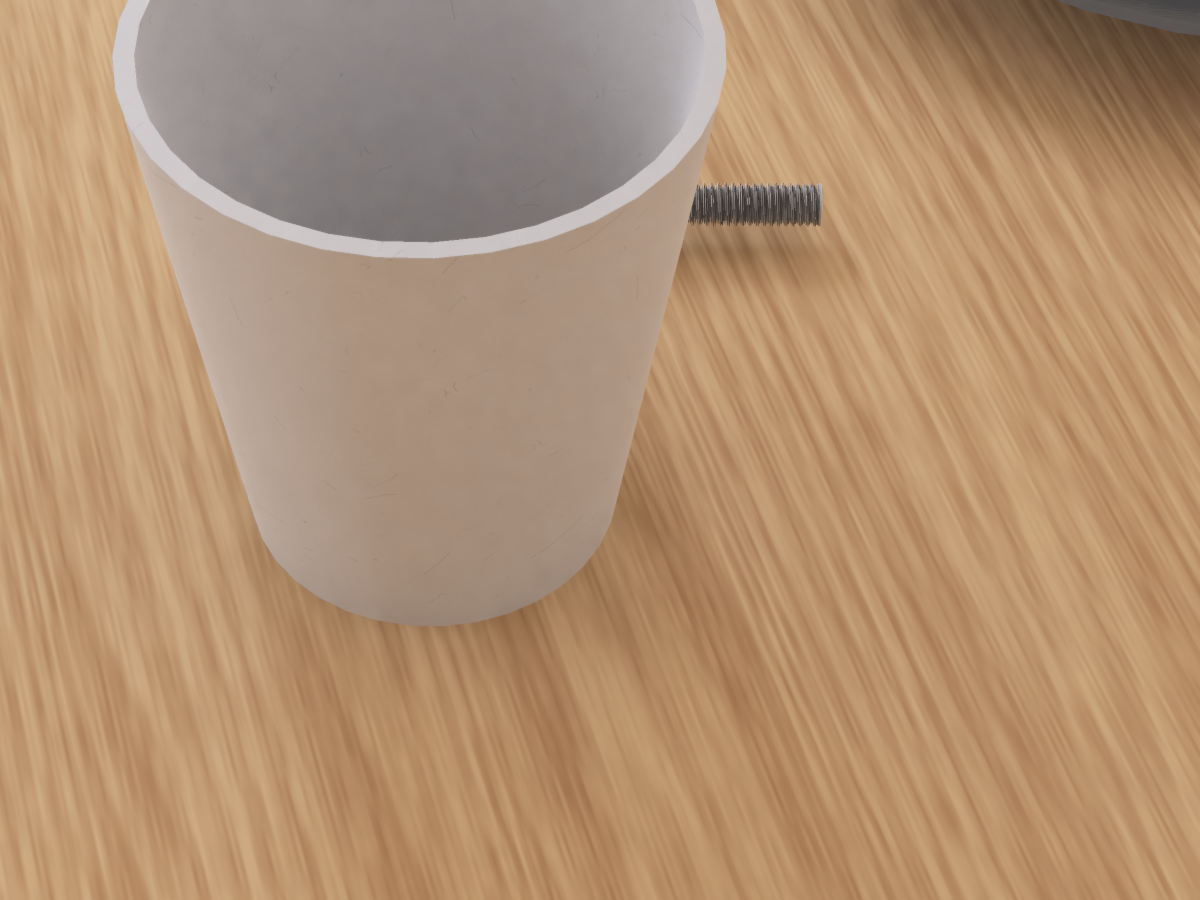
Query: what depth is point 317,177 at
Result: 18.1 inches.
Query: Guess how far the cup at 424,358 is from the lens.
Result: 15.5 inches.
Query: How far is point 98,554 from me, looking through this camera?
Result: 18.2 inches.
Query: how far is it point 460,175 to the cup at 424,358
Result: 3.1 inches.
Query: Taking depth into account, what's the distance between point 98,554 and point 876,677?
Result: 5.0 inches.
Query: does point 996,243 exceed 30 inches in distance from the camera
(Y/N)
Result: N.
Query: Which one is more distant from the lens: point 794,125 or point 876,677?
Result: Point 794,125.
